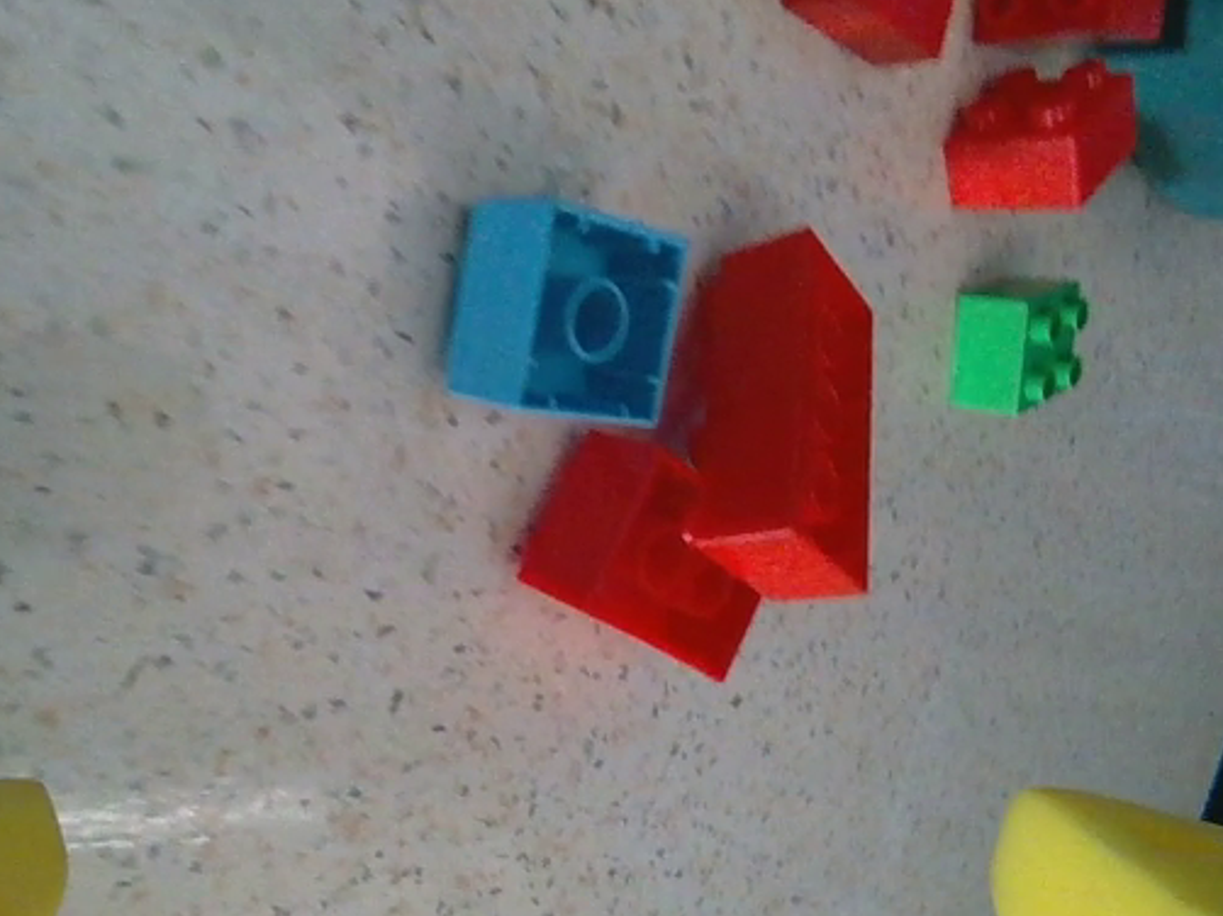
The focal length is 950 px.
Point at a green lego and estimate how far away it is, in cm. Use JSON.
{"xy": [1017, 327], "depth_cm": 24.8}
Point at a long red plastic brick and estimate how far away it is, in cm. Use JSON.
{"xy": [605, 549], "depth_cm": 16.4}
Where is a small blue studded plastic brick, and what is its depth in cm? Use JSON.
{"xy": [568, 291], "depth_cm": 14.7}
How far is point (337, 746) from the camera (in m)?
0.17
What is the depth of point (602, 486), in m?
0.17
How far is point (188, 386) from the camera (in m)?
0.13
